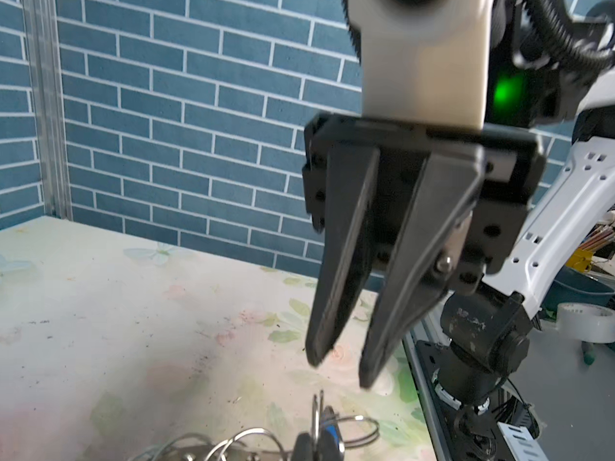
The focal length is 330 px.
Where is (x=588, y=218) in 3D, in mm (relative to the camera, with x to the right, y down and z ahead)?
(288, -11, 332)

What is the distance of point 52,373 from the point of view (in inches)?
13.17

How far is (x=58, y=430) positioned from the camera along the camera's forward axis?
0.28 m

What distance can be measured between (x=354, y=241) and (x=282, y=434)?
0.28 metres

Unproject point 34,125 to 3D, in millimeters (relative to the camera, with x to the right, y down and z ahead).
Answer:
(-517, -184, 646)

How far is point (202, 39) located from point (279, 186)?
0.27 metres

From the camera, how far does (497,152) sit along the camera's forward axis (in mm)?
117

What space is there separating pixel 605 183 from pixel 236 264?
546mm

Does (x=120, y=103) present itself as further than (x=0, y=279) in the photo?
Yes

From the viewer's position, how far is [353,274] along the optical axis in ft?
0.41

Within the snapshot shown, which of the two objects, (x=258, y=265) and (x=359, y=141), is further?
(x=258, y=265)

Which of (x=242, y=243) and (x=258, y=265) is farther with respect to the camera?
(x=242, y=243)

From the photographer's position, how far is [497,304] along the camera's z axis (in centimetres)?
33.6

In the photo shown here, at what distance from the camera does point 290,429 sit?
0.33 metres

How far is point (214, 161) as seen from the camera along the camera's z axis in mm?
667

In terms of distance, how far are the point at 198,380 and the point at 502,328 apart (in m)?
0.33

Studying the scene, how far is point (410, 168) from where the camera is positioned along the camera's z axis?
0.12m

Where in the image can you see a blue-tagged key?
[335,434]
